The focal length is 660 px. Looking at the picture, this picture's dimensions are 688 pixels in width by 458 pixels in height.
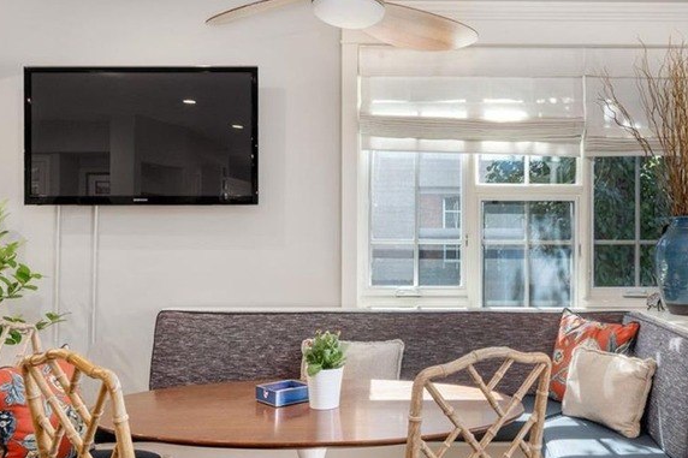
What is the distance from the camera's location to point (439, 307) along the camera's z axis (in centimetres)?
328

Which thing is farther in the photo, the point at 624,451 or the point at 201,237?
the point at 201,237

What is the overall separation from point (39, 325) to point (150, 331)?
1.71 feet

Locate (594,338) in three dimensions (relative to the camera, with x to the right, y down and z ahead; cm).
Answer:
(107, 47, 266)

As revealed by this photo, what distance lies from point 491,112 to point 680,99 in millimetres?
898

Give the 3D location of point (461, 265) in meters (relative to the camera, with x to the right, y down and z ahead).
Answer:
(0.62, 0.19, 3.38)

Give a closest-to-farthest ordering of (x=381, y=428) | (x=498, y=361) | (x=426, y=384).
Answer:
(x=426, y=384) < (x=381, y=428) < (x=498, y=361)

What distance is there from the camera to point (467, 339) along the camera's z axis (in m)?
3.04

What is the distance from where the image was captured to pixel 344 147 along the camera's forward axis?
3386mm

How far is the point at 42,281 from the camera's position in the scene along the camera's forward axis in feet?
11.8

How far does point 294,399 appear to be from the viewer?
2197mm

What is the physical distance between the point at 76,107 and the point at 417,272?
184 centimetres

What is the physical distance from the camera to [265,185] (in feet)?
11.4

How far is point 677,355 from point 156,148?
256cm

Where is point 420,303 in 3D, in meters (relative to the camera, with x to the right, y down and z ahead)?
(0.40, 0.39, 3.36)

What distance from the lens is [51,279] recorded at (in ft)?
11.8

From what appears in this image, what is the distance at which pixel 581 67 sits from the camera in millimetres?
3224

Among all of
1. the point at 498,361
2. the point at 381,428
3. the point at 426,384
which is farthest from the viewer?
the point at 498,361

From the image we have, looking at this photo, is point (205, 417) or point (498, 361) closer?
point (205, 417)

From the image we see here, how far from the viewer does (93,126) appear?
3505mm

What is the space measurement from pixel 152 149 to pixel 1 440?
1552 millimetres

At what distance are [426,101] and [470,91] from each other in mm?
227

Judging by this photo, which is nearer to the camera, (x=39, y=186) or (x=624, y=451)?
(x=624, y=451)
